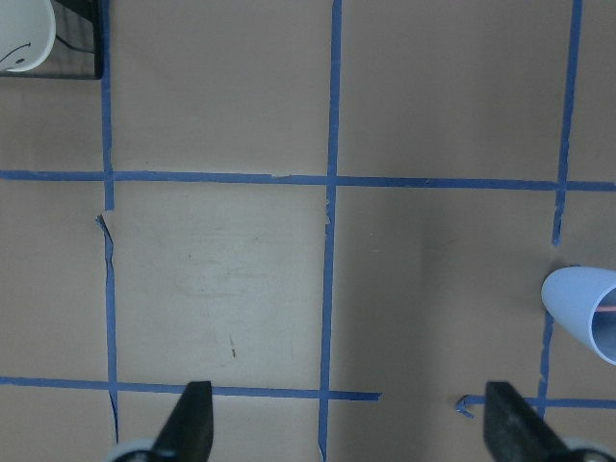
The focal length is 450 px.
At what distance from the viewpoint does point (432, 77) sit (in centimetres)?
45.9

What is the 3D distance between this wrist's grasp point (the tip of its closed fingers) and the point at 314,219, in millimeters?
327

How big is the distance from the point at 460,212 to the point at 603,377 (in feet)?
0.80

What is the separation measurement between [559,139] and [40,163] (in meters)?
0.55

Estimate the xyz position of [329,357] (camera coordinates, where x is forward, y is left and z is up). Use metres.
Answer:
(0.495, -0.021, -0.138)

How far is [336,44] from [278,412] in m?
0.40

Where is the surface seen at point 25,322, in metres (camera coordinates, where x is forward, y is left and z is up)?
(0.502, 0.321, -0.102)

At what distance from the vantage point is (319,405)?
19.76 inches

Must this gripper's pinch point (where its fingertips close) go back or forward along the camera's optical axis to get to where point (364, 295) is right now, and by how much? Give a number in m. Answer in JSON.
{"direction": "forward", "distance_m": 0.326}

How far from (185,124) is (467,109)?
29.5cm

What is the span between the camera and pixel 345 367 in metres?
0.50

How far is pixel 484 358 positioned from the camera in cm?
49.0

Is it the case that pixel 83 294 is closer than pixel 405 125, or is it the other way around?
pixel 405 125

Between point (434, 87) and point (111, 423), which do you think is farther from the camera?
point (111, 423)

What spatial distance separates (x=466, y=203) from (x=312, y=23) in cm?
24.6

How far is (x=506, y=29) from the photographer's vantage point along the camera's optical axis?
1.481 feet

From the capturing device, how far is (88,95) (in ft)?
1.55

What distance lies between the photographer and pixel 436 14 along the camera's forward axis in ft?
1.48

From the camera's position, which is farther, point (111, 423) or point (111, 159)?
point (111, 423)

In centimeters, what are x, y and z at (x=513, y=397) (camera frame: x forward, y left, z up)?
(13.1, -6.0, -4.9)

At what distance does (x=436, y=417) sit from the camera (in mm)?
499

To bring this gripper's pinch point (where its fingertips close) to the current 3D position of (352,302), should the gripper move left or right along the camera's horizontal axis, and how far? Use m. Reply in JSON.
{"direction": "right", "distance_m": 0.034}

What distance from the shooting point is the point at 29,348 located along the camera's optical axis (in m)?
0.51

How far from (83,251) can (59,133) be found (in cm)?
12.9

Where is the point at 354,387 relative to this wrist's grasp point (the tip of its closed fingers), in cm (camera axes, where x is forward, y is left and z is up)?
(33.8, -3.7, -11.5)
